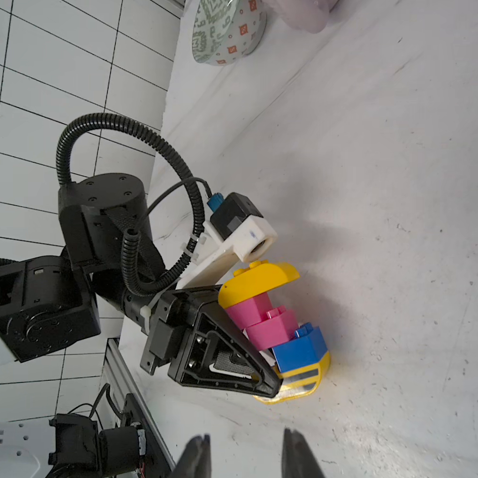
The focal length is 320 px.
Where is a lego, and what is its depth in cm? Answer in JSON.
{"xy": [258, 278], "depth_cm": 24.3}
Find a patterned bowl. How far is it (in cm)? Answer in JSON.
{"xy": [229, 22], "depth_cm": 34.7}
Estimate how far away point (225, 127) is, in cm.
43.5
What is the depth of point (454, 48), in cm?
20.6
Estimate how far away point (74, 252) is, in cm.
27.5
